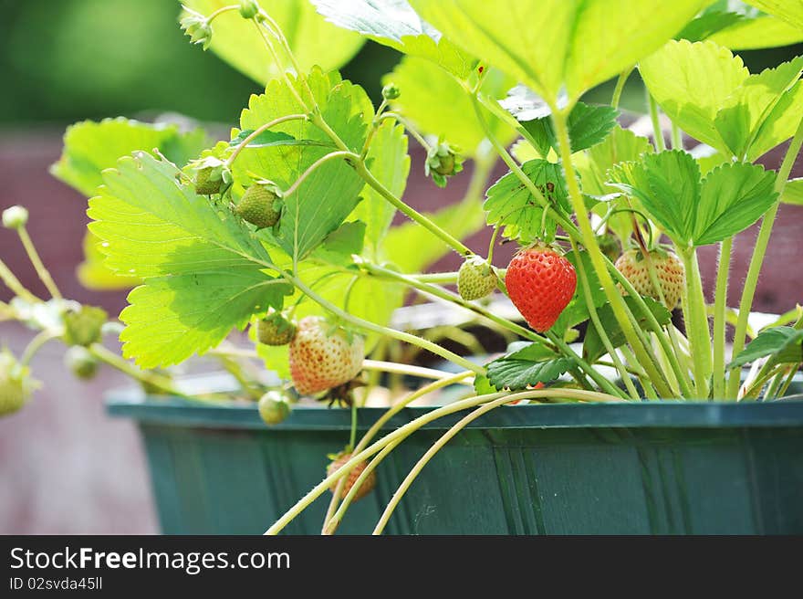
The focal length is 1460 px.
Depth of the red ripe strawberry located at [540, 285] from the viewer? Answer: About 48.4 cm from the camera.
Can I get the width of the red ripe strawberry located at [540, 285]? Answer: I'd say 2.3 cm.
To grasp the whitish unripe strawberry located at [323, 355], what opening width is needed? Answer: Around 2.9 cm across.
camera to the whitish unripe strawberry located at [323, 355] distance pls Answer: The depth is 55.6 cm.
I need the width of the small green berry located at [261, 204]. Answer: Something like 1.5 cm.
